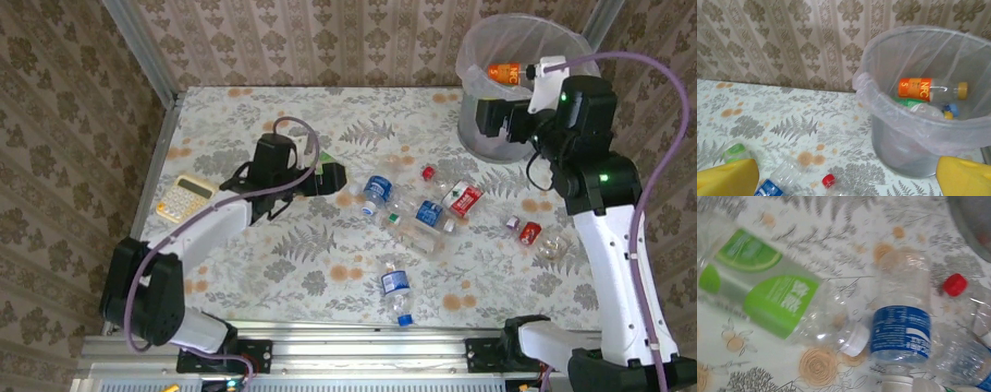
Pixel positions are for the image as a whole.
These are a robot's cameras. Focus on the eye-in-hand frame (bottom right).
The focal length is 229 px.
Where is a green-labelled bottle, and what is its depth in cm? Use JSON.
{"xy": [766, 290], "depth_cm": 16.6}
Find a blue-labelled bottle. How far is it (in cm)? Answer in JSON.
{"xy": [901, 331], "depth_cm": 21.9}
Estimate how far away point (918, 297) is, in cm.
23.8
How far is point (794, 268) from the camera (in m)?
0.18
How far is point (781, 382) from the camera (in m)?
0.21
